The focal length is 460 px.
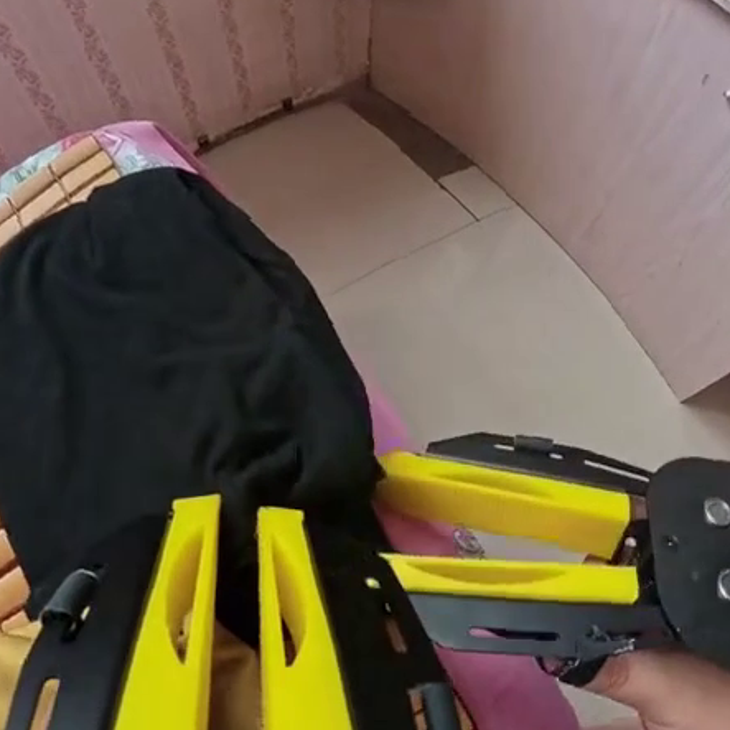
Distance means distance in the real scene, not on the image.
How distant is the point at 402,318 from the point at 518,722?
33.58 inches

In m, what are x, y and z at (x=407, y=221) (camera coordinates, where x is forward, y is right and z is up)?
(1.133, 0.110, 0.345)

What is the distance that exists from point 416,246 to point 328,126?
0.487 meters

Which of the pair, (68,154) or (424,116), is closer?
(68,154)

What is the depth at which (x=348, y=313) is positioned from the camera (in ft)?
3.314

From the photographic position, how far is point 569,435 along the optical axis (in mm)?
936

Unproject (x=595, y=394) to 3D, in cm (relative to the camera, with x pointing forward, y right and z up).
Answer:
(97.8, 50.4, -3.8)

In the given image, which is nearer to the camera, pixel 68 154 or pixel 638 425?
pixel 68 154

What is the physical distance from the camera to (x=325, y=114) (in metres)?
1.303

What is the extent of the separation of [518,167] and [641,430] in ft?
2.163

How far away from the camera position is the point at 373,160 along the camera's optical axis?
1223 mm

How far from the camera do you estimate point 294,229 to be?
1.103 m

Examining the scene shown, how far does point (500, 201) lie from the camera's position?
3.891 feet

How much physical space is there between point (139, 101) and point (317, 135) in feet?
1.559

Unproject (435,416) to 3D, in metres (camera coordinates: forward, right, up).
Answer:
(0.924, 0.141, -0.096)

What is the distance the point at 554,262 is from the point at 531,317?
0.183 m

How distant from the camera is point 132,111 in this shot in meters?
1.001

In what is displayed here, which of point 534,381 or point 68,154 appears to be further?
point 534,381

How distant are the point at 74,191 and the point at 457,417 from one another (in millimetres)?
765

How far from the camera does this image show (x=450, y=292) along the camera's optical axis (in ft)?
3.447

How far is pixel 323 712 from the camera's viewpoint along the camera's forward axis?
0.059m
